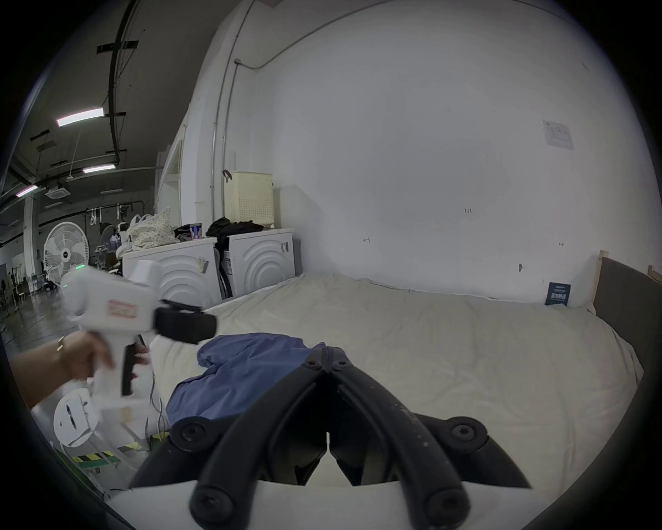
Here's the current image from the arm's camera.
Of the point at 466,365 and the point at 392,195, the one in front from the camera's view is the point at 466,365.
From where the picture was taken, the point at 427,141 is about 911 mm away.
The segment joining the point at 392,195 and the point at 237,107 has a length of 2147 mm.
A straight line from the point at 254,190 to the point at 184,349 would be 1295 mm long.
Of the point at 184,349 and the point at 254,190, the one with the larger depth is the point at 254,190.
Between the point at 237,107 and the point at 308,125, the greater distance from the camera belongs to the point at 237,107.
